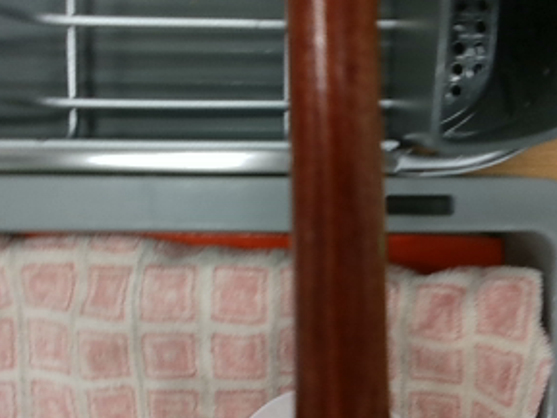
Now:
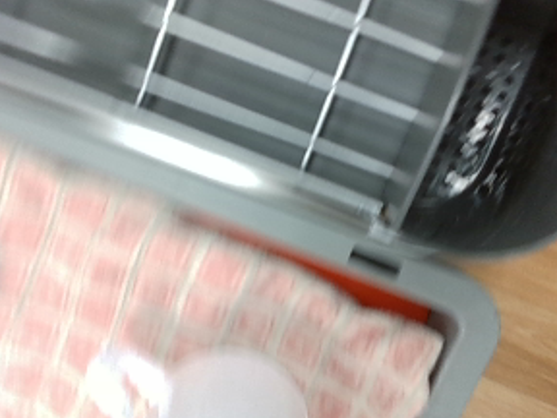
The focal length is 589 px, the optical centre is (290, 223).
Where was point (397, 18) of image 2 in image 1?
out of view
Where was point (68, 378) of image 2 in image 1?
out of view
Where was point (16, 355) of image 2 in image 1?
out of view
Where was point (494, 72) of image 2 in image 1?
out of view
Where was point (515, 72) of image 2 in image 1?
out of view
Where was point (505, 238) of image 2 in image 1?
out of view
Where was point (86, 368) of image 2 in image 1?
out of view
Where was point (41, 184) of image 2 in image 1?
out of view
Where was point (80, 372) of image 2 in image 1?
out of view
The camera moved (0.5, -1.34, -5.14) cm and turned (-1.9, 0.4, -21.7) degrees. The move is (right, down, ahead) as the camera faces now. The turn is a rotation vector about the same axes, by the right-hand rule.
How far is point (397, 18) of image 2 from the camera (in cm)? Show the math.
In image 1: out of view, so can't triangulate
Depth ≈ 28.7 cm
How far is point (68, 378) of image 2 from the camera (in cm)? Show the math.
In image 1: out of view, so can't triangulate
Depth ≈ 26.3 cm
